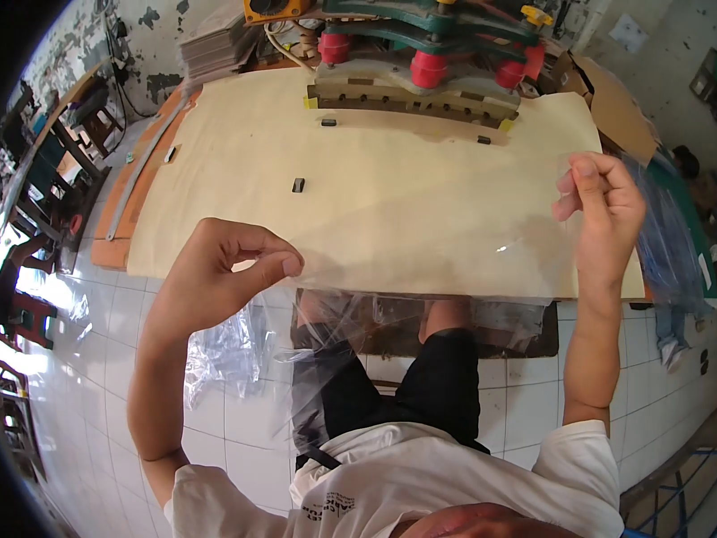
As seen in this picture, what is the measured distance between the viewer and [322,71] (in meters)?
0.283

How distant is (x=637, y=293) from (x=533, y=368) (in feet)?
3.001

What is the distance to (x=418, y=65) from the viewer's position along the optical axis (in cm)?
23.8

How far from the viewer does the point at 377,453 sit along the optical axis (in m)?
0.389

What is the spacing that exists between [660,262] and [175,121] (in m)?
1.075

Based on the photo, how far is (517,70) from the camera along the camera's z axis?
246 millimetres

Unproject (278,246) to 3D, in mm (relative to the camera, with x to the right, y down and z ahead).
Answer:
(-61, -17, 206)

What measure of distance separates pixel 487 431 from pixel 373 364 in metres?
0.616

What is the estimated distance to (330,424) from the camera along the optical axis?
0.505 m

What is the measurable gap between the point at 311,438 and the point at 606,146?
0.850m

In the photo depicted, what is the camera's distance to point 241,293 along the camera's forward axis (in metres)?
0.184

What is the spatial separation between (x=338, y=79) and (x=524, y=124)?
40.8 cm

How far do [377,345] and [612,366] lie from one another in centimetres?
96.2

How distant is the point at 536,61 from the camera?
0.427 meters

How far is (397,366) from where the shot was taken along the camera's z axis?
43.62 inches

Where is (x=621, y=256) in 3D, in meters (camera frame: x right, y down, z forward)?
(0.211, -0.012, 0.149)

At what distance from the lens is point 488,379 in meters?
1.054

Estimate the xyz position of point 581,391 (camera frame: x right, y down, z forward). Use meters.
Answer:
(0.286, 0.162, 0.250)
